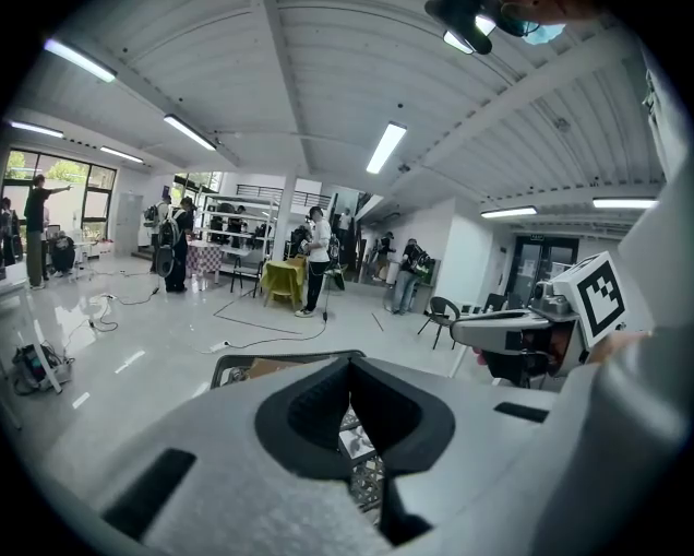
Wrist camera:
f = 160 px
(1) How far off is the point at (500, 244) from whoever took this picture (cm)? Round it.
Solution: It's 338 cm away.
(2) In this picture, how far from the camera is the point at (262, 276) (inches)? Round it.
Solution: Its depth is about 91 in.
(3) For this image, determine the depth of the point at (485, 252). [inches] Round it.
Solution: 132 in, roughly.
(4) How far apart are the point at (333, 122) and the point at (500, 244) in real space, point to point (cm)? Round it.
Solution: It comes to 468 cm.
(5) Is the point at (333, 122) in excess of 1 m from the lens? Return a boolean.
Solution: True
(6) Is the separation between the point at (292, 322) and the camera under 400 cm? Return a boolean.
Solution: True
